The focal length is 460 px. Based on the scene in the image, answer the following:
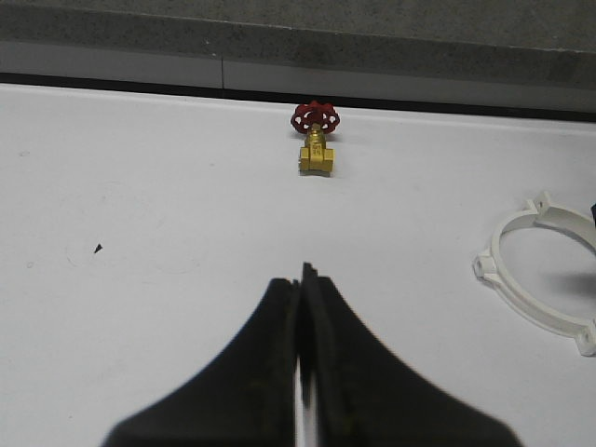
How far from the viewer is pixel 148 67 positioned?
0.523 metres

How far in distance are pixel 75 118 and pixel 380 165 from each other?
0.334 meters

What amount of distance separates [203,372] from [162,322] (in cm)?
29.1

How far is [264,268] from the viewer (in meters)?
0.388

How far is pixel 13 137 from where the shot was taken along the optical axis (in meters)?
0.471

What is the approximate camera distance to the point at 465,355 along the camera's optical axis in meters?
0.349

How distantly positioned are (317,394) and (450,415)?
24 mm

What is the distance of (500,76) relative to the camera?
522 millimetres

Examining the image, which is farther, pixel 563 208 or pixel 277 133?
pixel 277 133

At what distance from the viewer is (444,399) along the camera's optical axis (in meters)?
0.068

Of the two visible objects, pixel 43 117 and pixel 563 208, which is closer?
pixel 563 208

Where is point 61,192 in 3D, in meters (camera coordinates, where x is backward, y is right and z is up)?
(-0.426, -0.219, 0.010)

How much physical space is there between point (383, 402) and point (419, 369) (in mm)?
299

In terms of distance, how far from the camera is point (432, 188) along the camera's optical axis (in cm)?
47.2

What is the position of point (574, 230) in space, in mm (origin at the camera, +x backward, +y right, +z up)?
(-447, 267, -27)

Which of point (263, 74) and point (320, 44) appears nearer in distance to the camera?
point (320, 44)

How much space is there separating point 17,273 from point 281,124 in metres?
0.297

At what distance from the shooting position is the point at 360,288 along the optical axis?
0.383 metres

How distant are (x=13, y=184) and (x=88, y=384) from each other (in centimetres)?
21.8

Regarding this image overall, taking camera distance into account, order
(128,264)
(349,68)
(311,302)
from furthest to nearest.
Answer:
(349,68) → (128,264) → (311,302)

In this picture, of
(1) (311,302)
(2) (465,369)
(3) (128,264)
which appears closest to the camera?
(1) (311,302)

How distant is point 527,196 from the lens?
0.475m

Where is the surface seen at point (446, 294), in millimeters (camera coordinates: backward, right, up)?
(-385, 124, -77)
